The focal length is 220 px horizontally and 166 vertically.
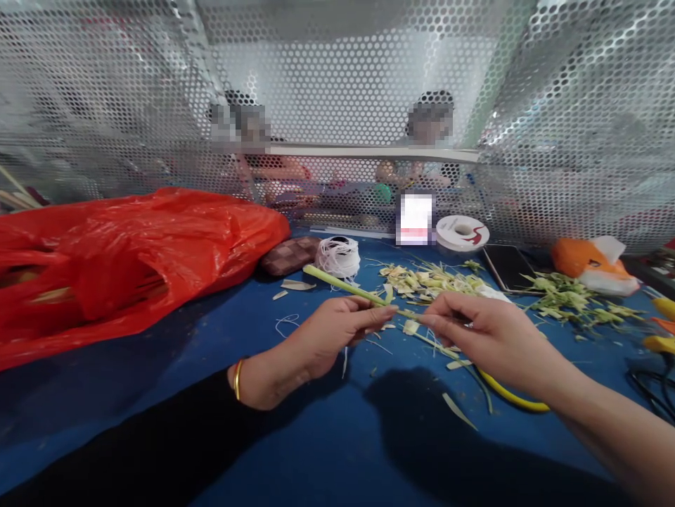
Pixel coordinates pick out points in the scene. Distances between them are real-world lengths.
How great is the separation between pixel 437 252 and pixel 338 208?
12.32 inches

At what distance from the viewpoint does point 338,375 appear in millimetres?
270

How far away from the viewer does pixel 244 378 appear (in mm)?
182

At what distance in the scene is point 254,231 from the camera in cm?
36.5

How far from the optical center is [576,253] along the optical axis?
0.39 metres

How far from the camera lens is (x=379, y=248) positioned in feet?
1.70

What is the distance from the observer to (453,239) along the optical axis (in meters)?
0.45

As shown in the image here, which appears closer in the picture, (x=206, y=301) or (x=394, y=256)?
(x=206, y=301)

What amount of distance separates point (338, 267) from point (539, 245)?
51.0 cm

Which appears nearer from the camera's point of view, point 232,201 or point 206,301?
point 206,301

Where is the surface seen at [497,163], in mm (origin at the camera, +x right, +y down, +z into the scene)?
(299, -223, 382)

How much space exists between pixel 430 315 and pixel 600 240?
1.505 feet

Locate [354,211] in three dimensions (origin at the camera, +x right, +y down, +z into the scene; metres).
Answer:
(0.050, -0.156, 0.606)

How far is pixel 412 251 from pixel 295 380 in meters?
0.40

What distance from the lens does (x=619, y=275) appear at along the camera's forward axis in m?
0.33

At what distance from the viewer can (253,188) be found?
21.04 inches

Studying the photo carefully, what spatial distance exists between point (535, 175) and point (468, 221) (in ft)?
0.51

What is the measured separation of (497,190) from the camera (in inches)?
16.74

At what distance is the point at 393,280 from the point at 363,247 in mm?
157

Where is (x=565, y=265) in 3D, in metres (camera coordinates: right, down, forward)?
(0.443, 0.031, 0.388)
